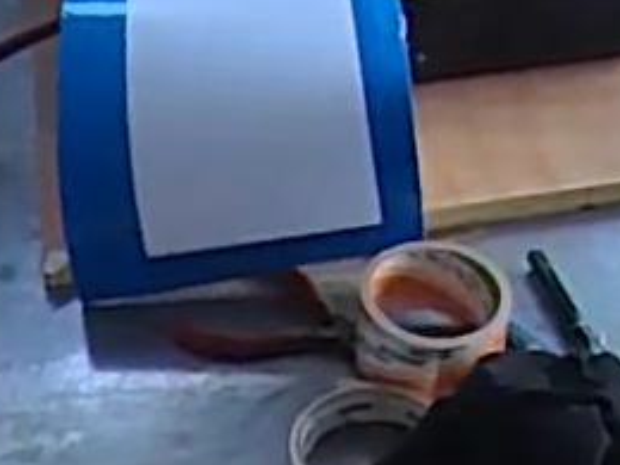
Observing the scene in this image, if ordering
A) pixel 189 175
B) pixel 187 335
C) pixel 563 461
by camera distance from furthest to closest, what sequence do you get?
pixel 189 175, pixel 187 335, pixel 563 461

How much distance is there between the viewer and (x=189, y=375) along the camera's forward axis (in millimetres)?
893

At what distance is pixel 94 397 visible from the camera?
0.874 meters

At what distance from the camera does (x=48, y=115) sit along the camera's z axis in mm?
1030

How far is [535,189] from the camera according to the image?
98.3 cm

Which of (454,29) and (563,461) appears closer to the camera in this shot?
(563,461)

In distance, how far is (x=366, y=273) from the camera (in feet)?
2.868

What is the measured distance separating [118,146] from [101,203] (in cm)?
4.2

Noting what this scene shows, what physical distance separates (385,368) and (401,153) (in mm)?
147

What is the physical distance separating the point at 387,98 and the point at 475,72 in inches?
7.57

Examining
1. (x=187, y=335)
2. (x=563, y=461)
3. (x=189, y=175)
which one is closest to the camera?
(x=563, y=461)

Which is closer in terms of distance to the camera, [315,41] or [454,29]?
[315,41]

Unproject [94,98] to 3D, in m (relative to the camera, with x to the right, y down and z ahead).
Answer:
(-0.145, -0.090, 1.003)

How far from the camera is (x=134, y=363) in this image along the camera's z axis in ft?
2.959

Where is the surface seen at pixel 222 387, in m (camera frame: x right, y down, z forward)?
(-0.052, 0.092, 0.881)

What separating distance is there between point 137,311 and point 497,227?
0.240 meters

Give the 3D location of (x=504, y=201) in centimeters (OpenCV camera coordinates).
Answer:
(12.7, -2.0, 98.0)

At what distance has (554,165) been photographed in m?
0.984

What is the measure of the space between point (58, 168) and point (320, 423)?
11.33 inches

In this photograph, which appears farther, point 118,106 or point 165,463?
point 118,106

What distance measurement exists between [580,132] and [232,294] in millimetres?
260

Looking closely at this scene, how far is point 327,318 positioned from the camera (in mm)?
902

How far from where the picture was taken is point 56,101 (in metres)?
1.024
